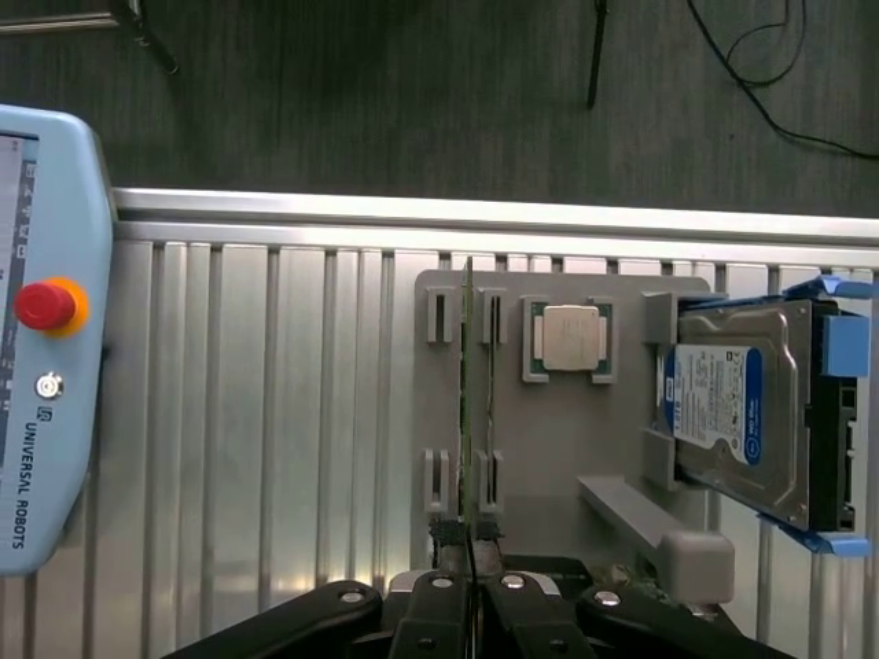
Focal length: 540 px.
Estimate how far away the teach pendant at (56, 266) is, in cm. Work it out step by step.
True span ≈ 27.3 cm
Opposite edges: (56, 113), (56, 541)
Apparent span = 541 - 113 = 428 px
Distance = focal length × true span / apparent span = 540 × 27.3 / 428 = 34.4 cm
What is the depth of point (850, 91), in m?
1.28
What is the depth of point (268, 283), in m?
0.38
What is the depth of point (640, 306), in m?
0.38
